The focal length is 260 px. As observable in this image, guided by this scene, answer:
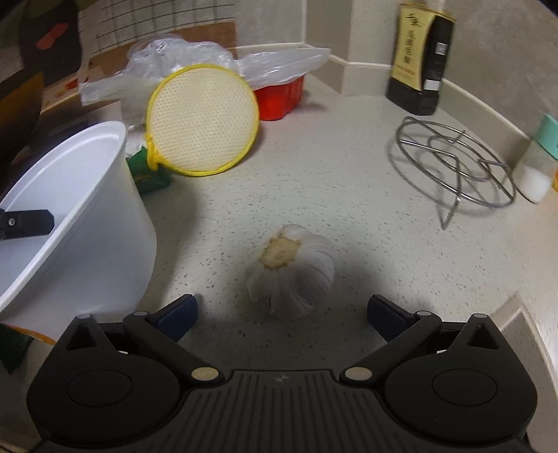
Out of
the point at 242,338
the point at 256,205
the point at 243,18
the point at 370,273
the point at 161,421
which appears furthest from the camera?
the point at 243,18

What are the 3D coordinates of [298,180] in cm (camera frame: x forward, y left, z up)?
(23.2, -1.4, 5.0)

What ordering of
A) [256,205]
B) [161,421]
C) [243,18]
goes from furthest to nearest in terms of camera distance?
[243,18] → [256,205] → [161,421]

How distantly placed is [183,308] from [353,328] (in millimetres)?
97

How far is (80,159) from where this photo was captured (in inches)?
5.65

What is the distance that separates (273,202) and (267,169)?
0.157ft

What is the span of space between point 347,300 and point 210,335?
0.087m

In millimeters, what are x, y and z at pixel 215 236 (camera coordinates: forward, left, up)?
(190, 50, 0)

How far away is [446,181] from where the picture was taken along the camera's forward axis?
0.239 metres

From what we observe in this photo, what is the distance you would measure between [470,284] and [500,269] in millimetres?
47

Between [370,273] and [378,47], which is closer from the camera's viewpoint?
[370,273]

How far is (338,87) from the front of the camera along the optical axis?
381mm

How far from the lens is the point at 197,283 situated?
16.4 cm

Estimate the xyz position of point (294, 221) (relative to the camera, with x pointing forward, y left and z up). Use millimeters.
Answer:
(200, -9, 11)

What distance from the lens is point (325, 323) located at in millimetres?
148

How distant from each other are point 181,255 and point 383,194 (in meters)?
0.179

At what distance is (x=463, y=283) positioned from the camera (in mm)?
161

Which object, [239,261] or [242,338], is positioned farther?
[239,261]

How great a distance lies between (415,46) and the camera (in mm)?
272

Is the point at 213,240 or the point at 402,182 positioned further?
the point at 402,182

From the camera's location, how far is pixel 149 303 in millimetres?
153

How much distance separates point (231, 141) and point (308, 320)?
0.175m

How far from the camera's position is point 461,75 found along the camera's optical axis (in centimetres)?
31.5
